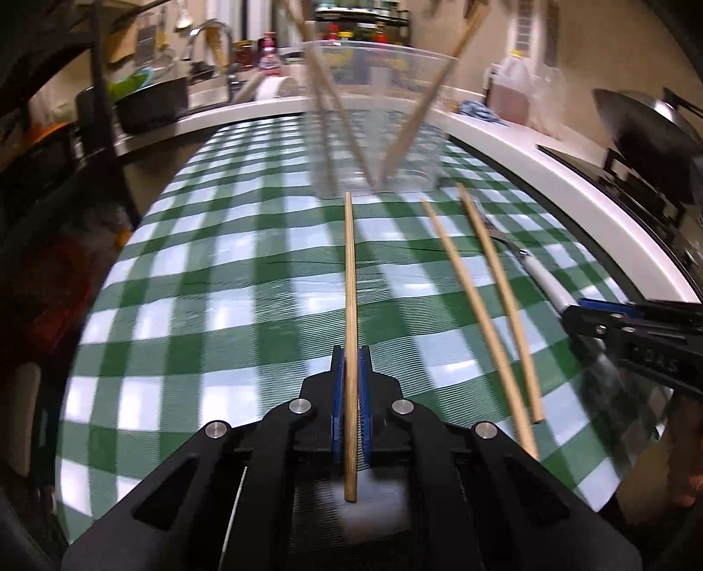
From the camera's point of view, is the surface at (x=541, y=126) or the surface at (x=186, y=89) farther away?
=> The surface at (x=541, y=126).
Tell me the distance from the camera to the surface at (x=509, y=345). Measure in centimeters.
=> Around 14.0 cm.
What's the depth of the surface at (x=396, y=486) in this frame? Measure in centimeters.
=> Around 8.9 cm.
distance from camera to the surface at (x=193, y=387)? Measure in centimeters.
=> Around 11.6 cm.
